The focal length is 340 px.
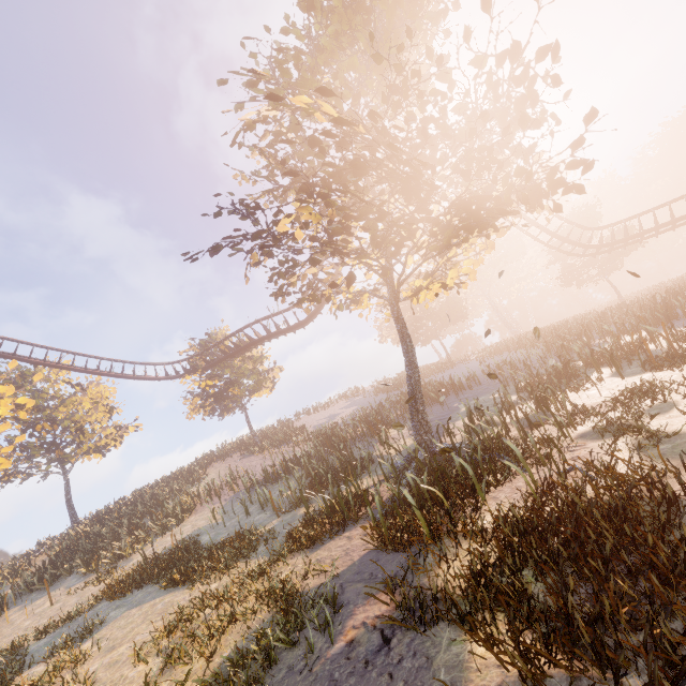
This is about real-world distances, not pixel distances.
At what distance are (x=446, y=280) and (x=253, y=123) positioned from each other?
9.10m

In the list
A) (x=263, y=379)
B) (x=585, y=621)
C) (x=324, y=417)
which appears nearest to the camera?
(x=585, y=621)

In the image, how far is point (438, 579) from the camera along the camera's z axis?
5164mm

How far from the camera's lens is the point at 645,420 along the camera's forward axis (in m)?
7.69

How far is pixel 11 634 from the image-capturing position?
1216 centimetres

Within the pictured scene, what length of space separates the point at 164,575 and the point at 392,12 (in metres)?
18.5

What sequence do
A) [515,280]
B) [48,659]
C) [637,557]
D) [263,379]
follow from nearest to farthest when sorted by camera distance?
[637,557], [48,659], [263,379], [515,280]

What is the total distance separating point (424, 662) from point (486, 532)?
91.3 inches

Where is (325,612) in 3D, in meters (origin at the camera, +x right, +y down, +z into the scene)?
(-0.26, 4.04, 5.14)

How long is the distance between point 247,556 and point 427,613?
7.13 m

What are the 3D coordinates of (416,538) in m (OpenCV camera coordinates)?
(1.36, 3.63, 6.37)

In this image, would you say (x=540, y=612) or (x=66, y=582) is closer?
(x=540, y=612)

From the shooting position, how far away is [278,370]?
32500 millimetres

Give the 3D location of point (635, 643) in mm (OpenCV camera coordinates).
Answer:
(2583, 2659, 3033)

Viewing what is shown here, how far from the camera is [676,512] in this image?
4188mm

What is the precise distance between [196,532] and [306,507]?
24.1 feet

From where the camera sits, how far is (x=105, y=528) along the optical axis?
22.8 m

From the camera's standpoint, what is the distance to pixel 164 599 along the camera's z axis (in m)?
9.40

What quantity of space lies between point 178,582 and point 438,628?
9.05 meters

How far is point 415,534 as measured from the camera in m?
6.93

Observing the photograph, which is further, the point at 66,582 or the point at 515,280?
the point at 515,280

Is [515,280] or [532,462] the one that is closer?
[532,462]

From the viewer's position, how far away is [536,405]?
39.4ft
